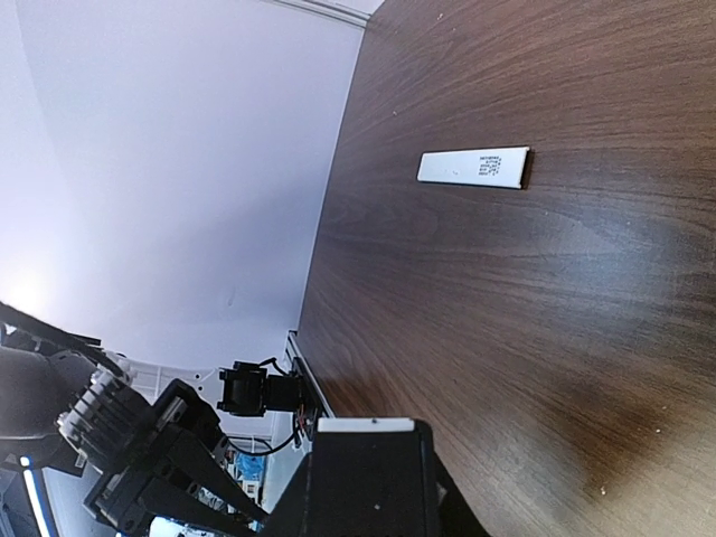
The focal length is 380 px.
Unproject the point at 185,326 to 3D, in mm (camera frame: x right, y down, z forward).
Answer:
(-377, 126, 736)

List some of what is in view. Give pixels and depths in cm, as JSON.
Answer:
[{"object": "dark wood table", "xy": [537, 292], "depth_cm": 21.1}, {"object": "thin white cover plate", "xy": [473, 168], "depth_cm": 28.6}]

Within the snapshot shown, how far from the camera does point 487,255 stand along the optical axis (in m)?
0.260

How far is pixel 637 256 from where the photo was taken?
150 millimetres

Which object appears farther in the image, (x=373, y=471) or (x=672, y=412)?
(x=672, y=412)

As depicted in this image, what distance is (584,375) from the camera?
0.167 meters

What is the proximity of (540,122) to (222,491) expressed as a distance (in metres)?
0.294

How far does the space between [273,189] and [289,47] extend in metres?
0.315

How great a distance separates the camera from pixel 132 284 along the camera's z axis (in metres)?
0.685

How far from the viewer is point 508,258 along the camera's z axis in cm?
23.9

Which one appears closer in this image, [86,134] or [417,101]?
[417,101]

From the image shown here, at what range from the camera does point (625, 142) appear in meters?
0.160

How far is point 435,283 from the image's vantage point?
31.7cm

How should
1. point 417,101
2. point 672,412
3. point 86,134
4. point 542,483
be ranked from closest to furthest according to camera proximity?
point 672,412 → point 542,483 → point 417,101 → point 86,134

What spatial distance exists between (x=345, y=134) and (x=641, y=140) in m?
0.577

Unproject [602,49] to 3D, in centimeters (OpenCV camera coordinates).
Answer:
(14.5, -13.1, 17.3)

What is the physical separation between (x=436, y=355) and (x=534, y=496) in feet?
0.467

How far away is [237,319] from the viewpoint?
0.770m
